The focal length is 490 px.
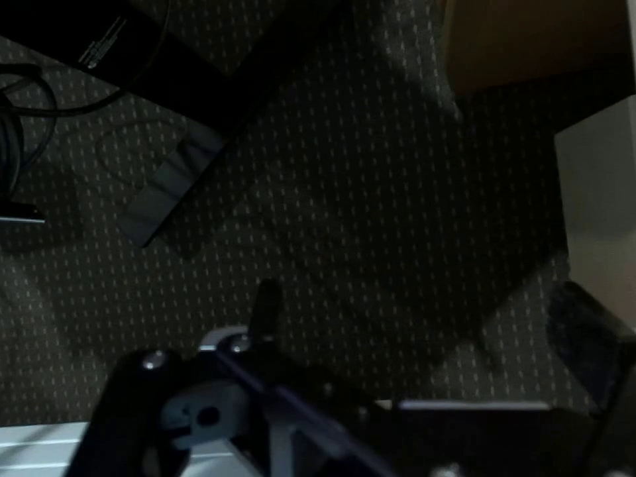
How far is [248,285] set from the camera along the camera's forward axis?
3.125 feet

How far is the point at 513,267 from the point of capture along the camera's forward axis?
0.85 m

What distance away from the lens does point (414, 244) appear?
883 millimetres

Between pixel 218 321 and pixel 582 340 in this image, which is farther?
pixel 218 321

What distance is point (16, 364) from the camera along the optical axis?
3.496 ft

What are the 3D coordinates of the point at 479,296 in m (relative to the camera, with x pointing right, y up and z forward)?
(0.291, -0.104, 0.864)

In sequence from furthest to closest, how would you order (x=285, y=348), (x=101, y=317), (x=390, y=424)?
(x=101, y=317) > (x=285, y=348) > (x=390, y=424)

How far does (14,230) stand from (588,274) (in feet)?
3.53

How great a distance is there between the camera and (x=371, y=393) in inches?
36.09

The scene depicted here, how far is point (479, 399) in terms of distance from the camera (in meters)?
0.88

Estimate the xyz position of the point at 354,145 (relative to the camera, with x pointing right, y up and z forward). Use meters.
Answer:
(0.067, 0.172, 0.895)

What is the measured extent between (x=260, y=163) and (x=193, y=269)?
0.819 ft

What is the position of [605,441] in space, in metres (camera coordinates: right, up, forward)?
(0.046, -0.032, 0.076)

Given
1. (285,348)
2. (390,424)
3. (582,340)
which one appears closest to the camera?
(390,424)

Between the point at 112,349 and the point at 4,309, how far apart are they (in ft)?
0.84

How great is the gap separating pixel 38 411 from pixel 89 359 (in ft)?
0.58

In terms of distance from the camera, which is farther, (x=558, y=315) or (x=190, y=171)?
(x=190, y=171)

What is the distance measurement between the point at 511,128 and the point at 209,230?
0.59 m

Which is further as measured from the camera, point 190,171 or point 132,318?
point 132,318

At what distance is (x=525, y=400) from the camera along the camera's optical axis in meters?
0.86

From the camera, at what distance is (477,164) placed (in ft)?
2.80

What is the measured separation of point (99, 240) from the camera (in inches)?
39.48

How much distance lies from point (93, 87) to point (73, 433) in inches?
25.27
